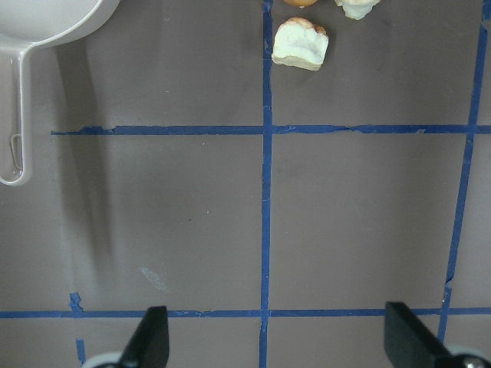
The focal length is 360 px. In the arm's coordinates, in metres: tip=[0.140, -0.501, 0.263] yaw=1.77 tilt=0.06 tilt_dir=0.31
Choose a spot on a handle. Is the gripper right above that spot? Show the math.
Handle: pixel (16, 151)
Where the gripper would land: (255, 193)
Offset right in the image ≈ -0.230 m
Offset up in the image ≈ 0.062 m
Image right, in the arm's axes = (cos(yaw), sin(yaw)) = (cos(1.77), sin(1.77)) = (-0.198, 0.980)
Image up, in the arm's axes = (-sin(yaw), cos(yaw)) = (-0.980, -0.198)
Move = offset right * image right + offset up * image up = -0.230 * (-0.198, 0.980) + 0.062 * (-0.980, -0.198) = (-0.015, -0.238) m
New position = tip + move = (0.140, -0.501) + (-0.015, -0.238) = (0.125, -0.739) m
Length of the move = sqrt((-0.015)^2 + (-0.238)^2) = 0.238 m
Lined up (within 0.02 m)? 0.238 >= 0.02, so no
